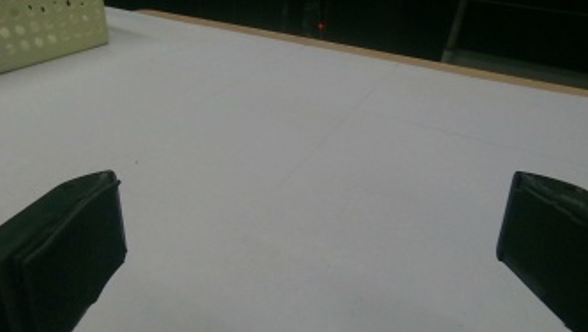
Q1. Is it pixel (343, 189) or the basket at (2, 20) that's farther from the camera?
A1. the basket at (2, 20)

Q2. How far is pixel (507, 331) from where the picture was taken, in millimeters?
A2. 162 millimeters

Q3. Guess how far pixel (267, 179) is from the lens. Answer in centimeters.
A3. 24.3 centimeters

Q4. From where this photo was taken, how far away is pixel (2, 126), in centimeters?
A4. 28.2 centimeters

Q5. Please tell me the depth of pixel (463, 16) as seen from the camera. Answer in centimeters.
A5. 151.0 centimeters

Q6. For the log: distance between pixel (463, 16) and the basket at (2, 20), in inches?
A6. 60.9 inches

